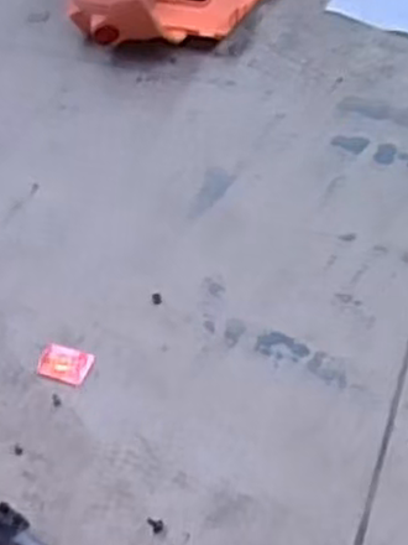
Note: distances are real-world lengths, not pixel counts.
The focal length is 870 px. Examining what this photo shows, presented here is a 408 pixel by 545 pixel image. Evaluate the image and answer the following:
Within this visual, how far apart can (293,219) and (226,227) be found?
0.330ft

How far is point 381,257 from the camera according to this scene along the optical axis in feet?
4.080

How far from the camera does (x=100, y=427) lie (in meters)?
1.066

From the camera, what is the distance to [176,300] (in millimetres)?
1199

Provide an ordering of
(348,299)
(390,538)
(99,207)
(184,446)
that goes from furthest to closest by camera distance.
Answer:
(99,207), (348,299), (184,446), (390,538)

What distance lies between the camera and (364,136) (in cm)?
143.8

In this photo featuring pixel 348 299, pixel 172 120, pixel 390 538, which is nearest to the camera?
pixel 390 538

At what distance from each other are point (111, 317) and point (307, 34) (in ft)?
2.595

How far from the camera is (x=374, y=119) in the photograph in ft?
4.818

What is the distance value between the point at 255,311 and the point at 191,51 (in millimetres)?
656

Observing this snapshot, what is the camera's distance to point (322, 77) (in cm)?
155.7

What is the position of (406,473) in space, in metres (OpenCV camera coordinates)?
(0.228, 0.227, 0.995)

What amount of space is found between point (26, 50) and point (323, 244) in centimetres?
78.9

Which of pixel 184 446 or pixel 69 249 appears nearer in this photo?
pixel 184 446

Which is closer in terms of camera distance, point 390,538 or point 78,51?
point 390,538

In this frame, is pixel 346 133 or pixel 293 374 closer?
pixel 293 374

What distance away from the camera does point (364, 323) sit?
1.159 m

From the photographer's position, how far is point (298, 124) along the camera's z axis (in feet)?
4.822

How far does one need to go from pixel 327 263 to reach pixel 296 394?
23.6cm

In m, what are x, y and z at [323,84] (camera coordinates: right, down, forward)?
(0.210, -0.330, 1.539)

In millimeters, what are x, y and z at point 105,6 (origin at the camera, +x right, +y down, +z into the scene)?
(-179, -482, 1570)

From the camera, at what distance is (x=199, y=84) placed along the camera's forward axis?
1.573m

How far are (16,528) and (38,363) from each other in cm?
38.3
